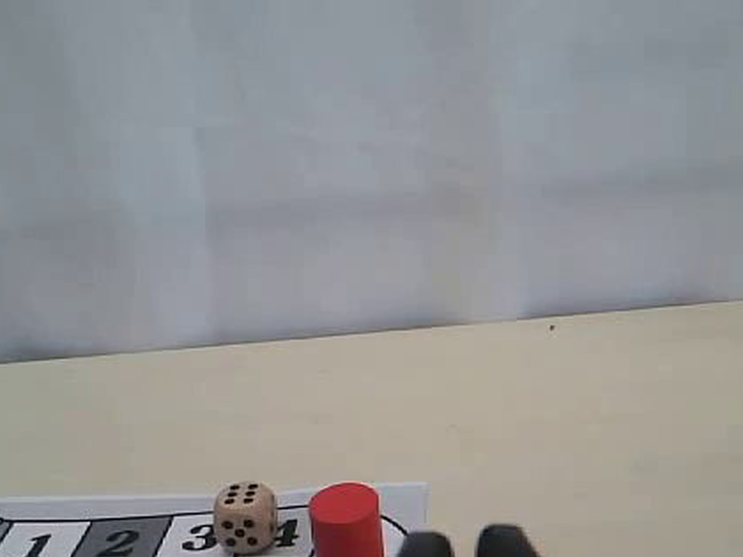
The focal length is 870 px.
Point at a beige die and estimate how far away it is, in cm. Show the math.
Position in the image: (245, 508)
Endpoints: (245, 481), (245, 554)
Size in pixels = 554 - 481 = 73 px
Actual size ≈ 3.9 cm
Depth = focal length * actual size / size in pixels = 870 * 3.9 / 73 = 46.5 cm
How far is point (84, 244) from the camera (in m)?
0.679
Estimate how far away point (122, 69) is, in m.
0.617
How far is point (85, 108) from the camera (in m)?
0.628
